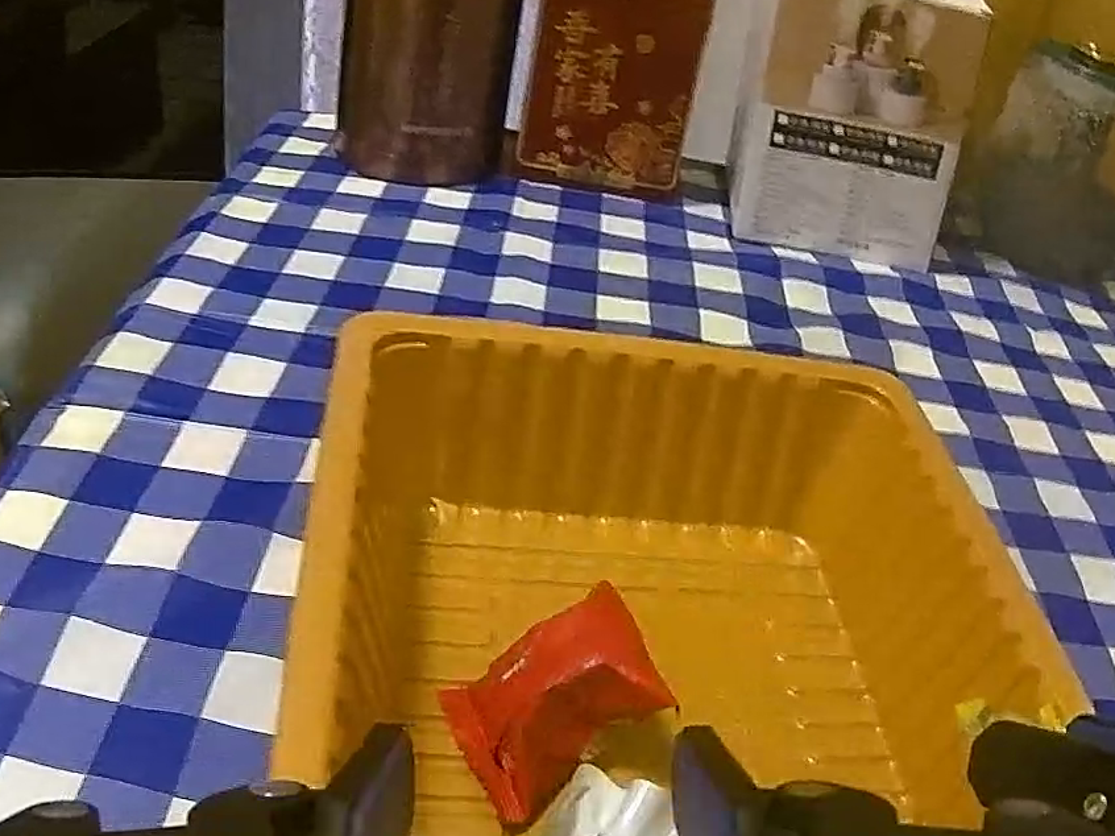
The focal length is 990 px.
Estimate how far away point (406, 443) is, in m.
0.339
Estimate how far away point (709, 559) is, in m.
0.364
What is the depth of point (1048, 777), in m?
0.171
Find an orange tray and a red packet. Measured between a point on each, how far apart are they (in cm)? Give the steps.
Orange tray: at (819, 584), depth ≈ 36.3 cm
Red packet: at (576, 674), depth ≈ 26.3 cm
Gap in the image plane ≈ 9.7 cm
Depth gap = 36.3 - 26.3 = 10.0 cm
Straight-line distance = √(gap in the image plane² + depth gap²) = √(9.7² + 10.0²) = 13.9 cm
